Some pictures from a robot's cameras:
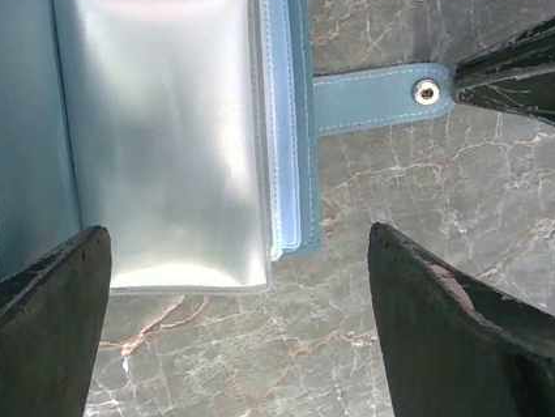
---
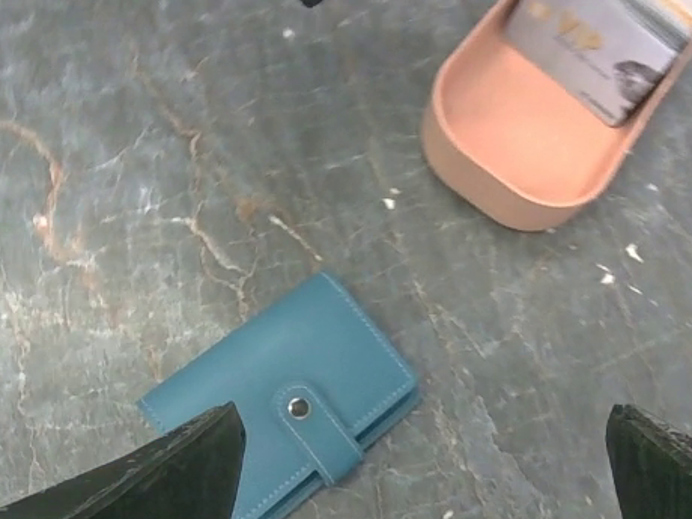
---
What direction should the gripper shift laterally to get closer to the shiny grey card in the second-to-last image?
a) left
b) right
a

